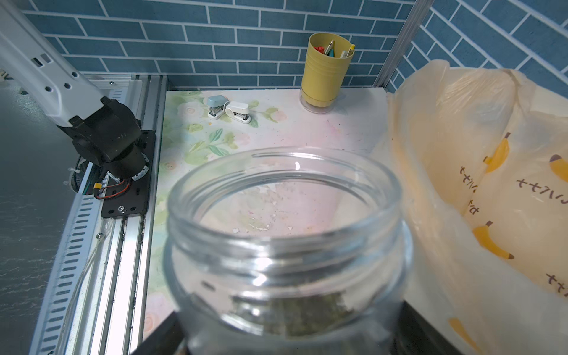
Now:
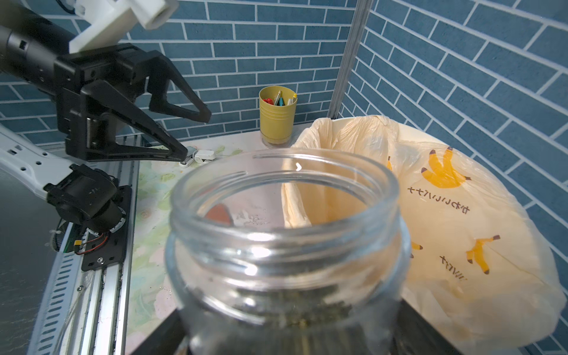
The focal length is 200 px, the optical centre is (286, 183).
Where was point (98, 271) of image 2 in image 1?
[119, 220]
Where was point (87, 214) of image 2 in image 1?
[106, 156]
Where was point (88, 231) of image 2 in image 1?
[108, 174]
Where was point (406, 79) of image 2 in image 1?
[503, 40]
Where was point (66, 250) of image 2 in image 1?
[85, 192]
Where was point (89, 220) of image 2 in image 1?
[109, 163]
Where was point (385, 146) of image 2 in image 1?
[505, 118]
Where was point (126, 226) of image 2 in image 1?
[149, 175]
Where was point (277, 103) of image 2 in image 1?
[327, 54]
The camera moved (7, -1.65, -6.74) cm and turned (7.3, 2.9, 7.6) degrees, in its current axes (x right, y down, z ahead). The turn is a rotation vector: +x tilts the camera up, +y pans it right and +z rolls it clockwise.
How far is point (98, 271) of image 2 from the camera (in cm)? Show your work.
In image 1: (119, 220)
Lens distortion: small, but non-square pixels can throw off triangulation
Depth ~ 40.6 cm
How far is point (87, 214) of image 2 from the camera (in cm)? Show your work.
In image 1: (106, 156)
Lens distortion: small
Corrected for the turn = (106, 156) rotated by (-7.3, -2.9, -7.6) degrees = (87, 207)
Disparity in y = 207 - 214 = -7 px, too small to triangulate
Depth ~ 37.2 cm
